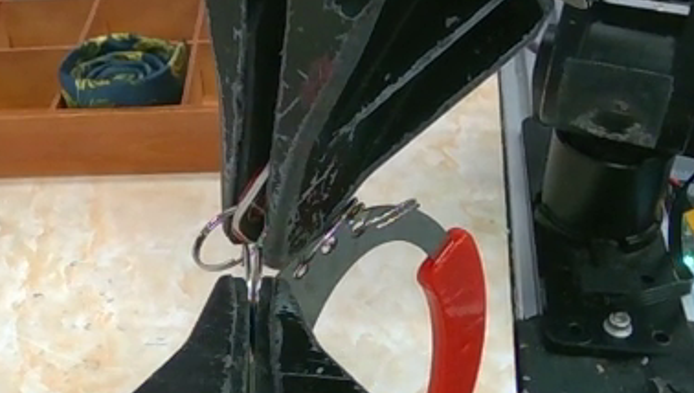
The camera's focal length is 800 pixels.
How far back from the lens is the surface at (327, 204)?
Options: 0.082 metres | 0.171 metres | 0.039 metres | 0.019 metres
0.171 metres
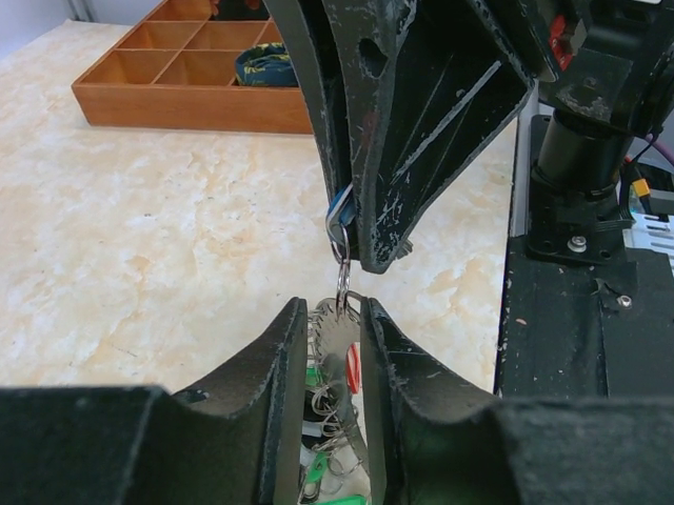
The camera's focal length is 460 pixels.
How far back from the lens is the surface at (507, 44)?
Options: 0.266 metres | 0.123 metres | 0.057 metres
0.123 metres
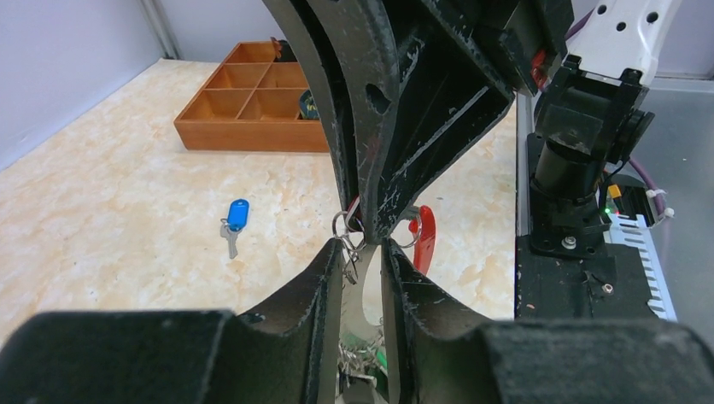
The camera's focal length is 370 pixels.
How far back from the lens is the surface at (155, 292)?
Options: 0.636 metres | 0.376 metres
0.376 metres
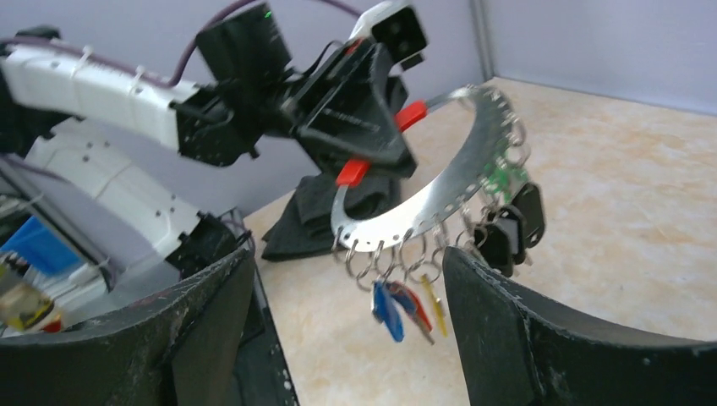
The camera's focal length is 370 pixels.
How far back from the lens is the surface at (495, 305)?
Options: 0.022 metres | 0.095 metres | 0.046 metres | 0.195 metres
0.095 metres
